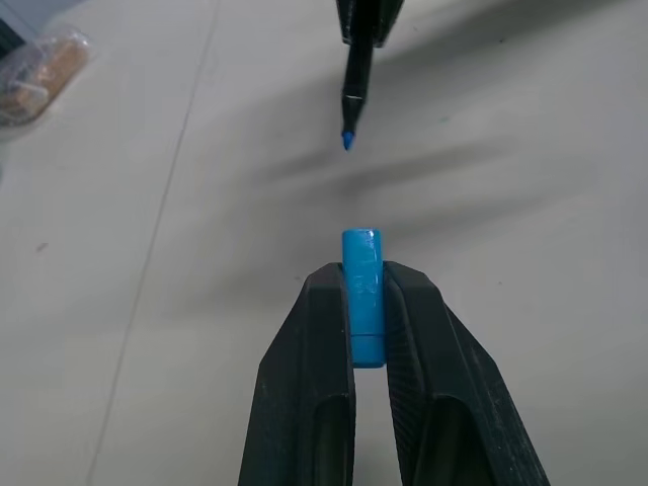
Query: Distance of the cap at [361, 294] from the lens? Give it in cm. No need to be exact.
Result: 9
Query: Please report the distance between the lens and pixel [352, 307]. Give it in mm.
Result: 91
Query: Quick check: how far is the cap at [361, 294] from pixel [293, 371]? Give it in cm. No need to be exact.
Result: 3
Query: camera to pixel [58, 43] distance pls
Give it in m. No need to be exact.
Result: 0.48
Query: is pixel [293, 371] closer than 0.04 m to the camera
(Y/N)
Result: N.
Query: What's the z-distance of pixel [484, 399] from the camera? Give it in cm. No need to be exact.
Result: 6
